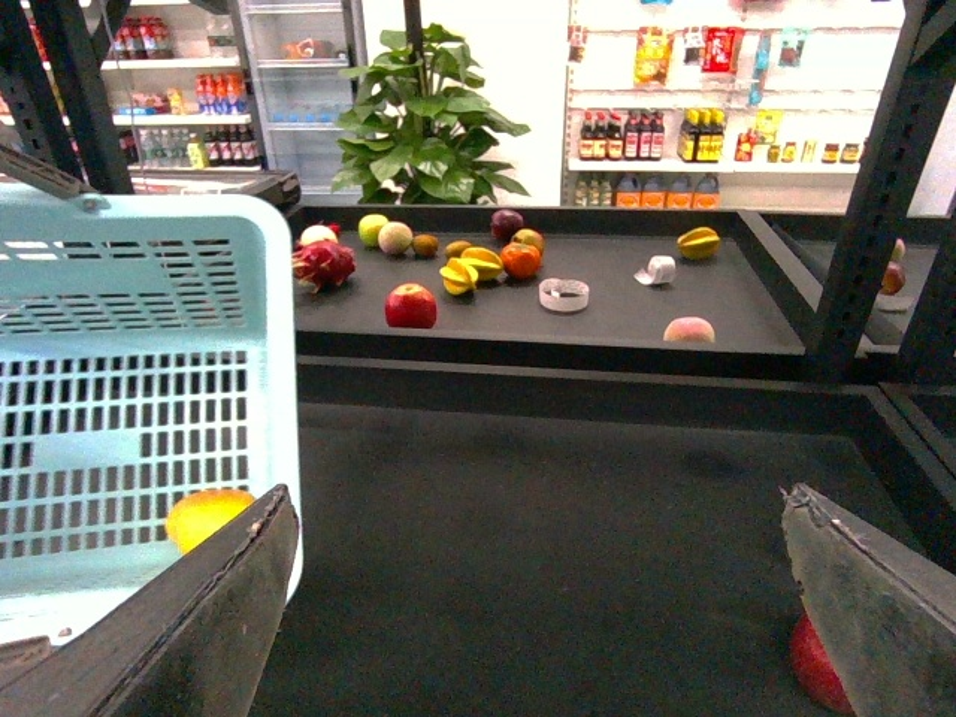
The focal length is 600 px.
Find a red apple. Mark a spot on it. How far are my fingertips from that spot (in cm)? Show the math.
Where the fingertips would meet: pixel (525, 499), depth ≈ 10.0 cm
Red apple: pixel (413, 306), depth ≈ 105.6 cm
Forward = object depth - fingertip depth = 105.6 - 10.0 = 95.6 cm
Right of the fingertips ≈ -12.4 cm
Down from the fingertips ≈ -12.8 cm
Distance = sqrt(forward^2 + right^2 + down^2) = sqrt(95.6^2 + (-12.4)^2 + (-12.8)^2) = 97.2 cm
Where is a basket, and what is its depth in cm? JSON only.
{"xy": [135, 433], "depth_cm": 52.4}
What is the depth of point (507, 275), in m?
1.295
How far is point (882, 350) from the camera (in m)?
0.833
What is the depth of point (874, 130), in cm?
64.2
